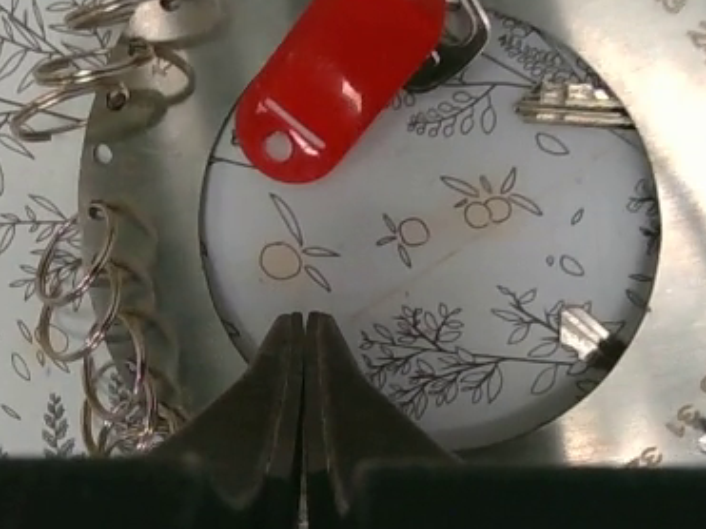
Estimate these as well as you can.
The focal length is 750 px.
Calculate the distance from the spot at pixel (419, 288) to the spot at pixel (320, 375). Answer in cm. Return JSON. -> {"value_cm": 4.7}
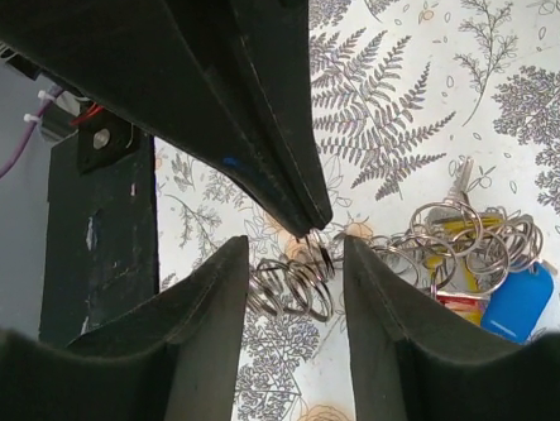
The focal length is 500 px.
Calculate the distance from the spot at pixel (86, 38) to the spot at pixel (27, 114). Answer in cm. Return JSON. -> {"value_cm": 53.2}
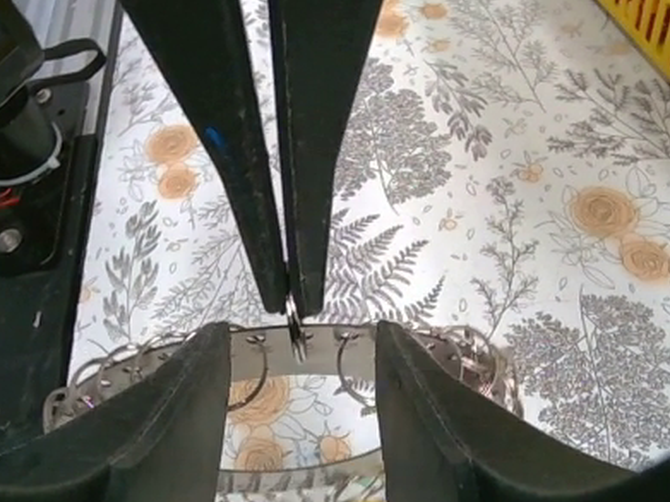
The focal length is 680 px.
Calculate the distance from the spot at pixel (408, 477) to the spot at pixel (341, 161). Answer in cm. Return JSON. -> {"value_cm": 38.3}
